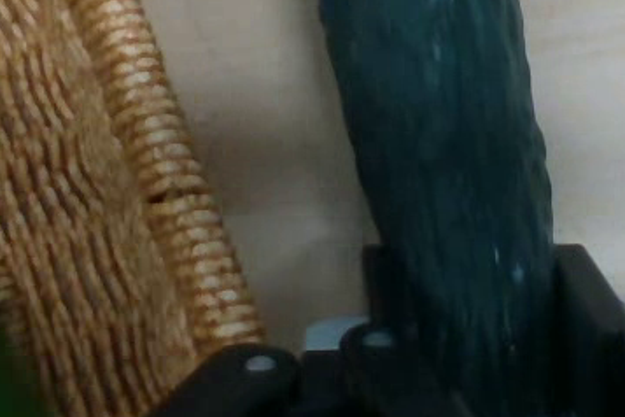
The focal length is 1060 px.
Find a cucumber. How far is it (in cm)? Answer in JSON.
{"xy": [429, 83], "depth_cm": 17.3}
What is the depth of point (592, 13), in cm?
20.7
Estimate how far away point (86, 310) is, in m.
0.22
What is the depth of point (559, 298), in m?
0.18
